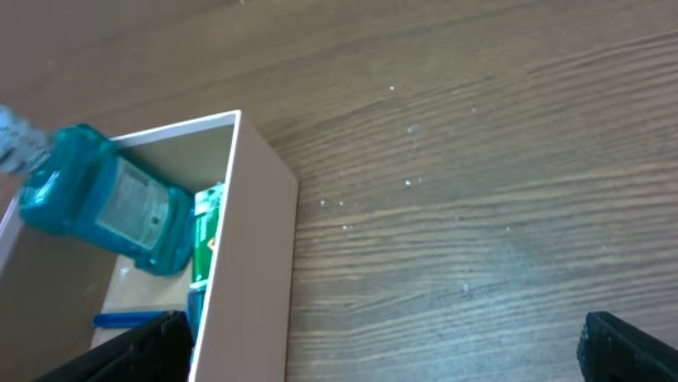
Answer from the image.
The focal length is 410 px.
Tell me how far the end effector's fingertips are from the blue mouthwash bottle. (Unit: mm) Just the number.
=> 270
